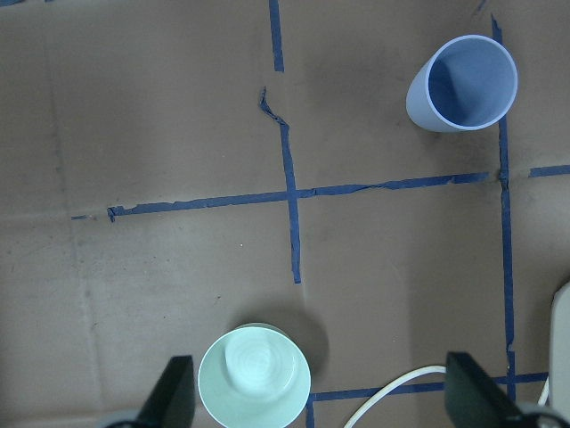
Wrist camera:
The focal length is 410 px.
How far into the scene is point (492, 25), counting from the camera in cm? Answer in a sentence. I'd estimate 44.4 centimetres.
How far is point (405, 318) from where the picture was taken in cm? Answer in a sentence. I'd estimate 47.6 centimetres.
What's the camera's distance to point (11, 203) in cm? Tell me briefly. 46.4 centimetres, roughly.
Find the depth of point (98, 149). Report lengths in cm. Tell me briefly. Roughly 45.8 centimetres from the viewpoint.
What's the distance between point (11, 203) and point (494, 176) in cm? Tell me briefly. Looks like 54.2 centimetres.
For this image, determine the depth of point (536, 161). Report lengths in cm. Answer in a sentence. The camera is 45.8 centimetres from point (536, 161).
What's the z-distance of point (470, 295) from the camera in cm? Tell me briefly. Depth: 47.3 centimetres.
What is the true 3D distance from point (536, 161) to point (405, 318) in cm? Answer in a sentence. That's roughly 22.8 centimetres.
